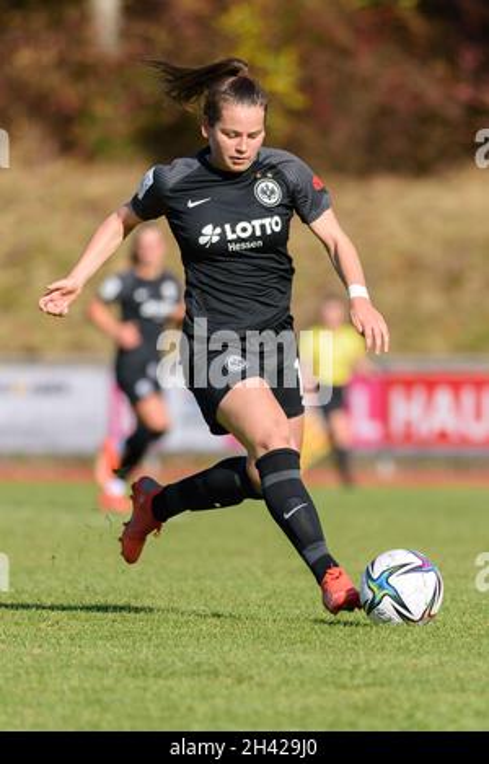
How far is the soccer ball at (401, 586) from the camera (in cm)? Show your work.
Edge pixels: (360, 585), (443, 585)
Real span: about 32.2 cm
Span in the image = 443 - 360 = 83 px
Focal length: about 1660 px
Depth = focal length * real span / span in the image = 1660 * 32.2 / 83 = 644.0 cm
